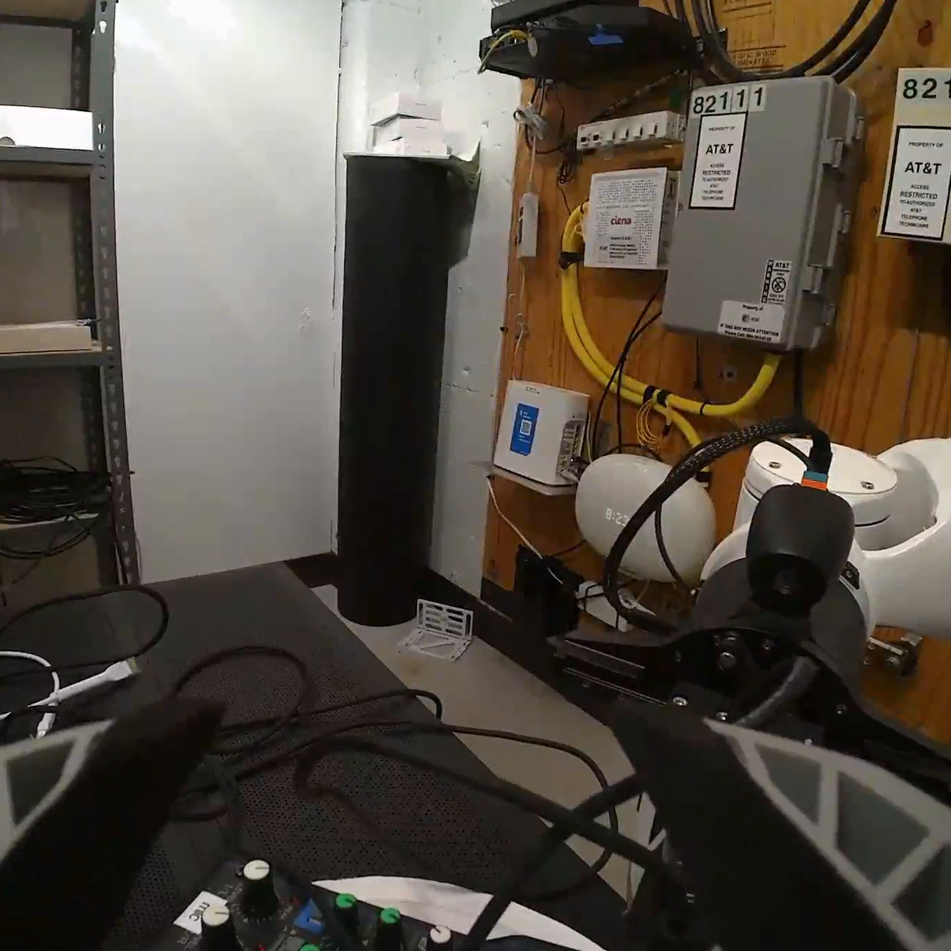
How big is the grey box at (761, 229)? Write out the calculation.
Physical size: about 36.0 cm
Edge pixels: (746, 341), (783, 79)
Apparent size = sqrt((783 - 746)^2 + (341 - 79)^2) = 265 px
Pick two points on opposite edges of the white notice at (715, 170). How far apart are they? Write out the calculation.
Physical size: about 13.9 cm
Edge pixels: (711, 208), (723, 113)
Apparent size = sqrt((723 - 711)^2 + (208 - 113)^2) = 96 px
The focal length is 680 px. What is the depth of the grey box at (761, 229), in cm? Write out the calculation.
Depth = focal length * physical size / apparent size = 680 * 36.0 / 265 = 92.4 cm
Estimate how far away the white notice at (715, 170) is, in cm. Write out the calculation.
Depth = focal length * physical size / apparent size = 680 * 13.9 / 96 = 98.5 cm
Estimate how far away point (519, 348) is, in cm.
155.3
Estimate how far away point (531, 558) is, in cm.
160.9
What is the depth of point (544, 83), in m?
1.33
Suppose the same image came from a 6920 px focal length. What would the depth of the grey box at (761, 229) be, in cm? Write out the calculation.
Depth = focal length * physical size / apparent size = 6920 * 36.0 / 265 = 940.1 cm
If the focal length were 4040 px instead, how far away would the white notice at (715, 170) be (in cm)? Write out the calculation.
Depth = focal length * physical size / apparent size = 4040 * 13.9 / 96 = 585.0 cm
